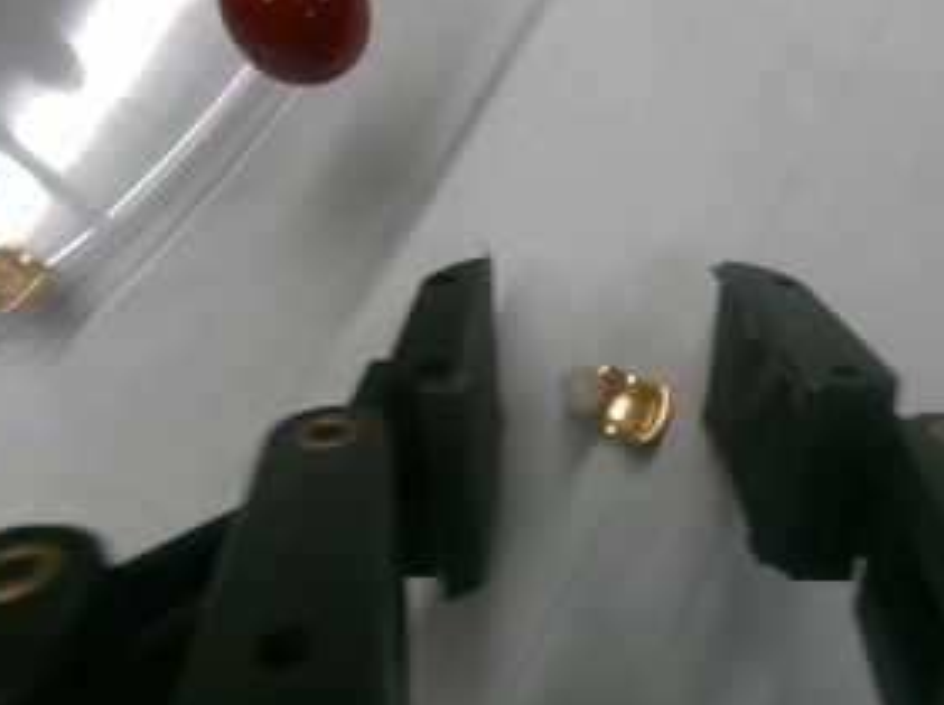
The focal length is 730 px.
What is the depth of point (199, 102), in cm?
11.6
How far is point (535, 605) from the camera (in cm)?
10.2
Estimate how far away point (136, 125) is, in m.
0.115
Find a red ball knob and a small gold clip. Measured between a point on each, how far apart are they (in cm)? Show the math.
Red ball knob: pixel (297, 31), depth ≈ 8.5 cm
Small gold clip: pixel (613, 401), depth ≈ 10.6 cm
Difference across the image ≈ 5.8 cm
Depth difference = 10.6 - 8.5 = 2.1 cm
Distance = √(difference across the image² + depth difference²) = √(5.8² + 2.1²) = 6.2 cm
